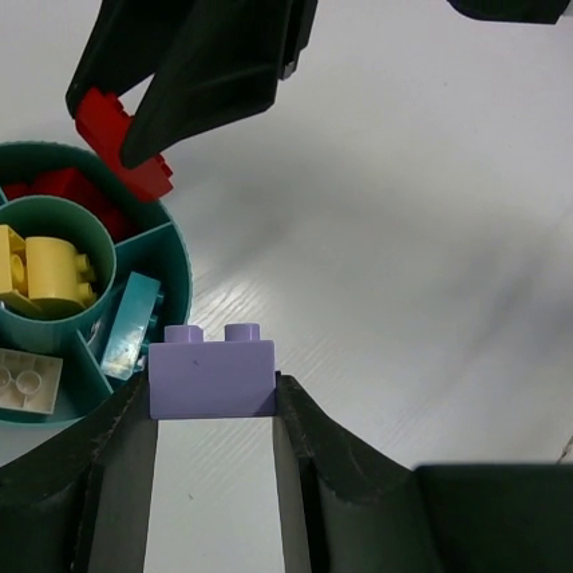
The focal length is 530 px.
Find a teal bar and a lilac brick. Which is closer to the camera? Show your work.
Teal bar: at (131, 323), depth ≈ 30.0 cm
Lilac brick: at (212, 379), depth ≈ 13.1 cm
Compare the depths: 13.1 < 30.0
Answer: lilac brick
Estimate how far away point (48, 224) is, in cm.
26.3
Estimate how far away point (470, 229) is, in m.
0.493
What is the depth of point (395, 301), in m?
0.442
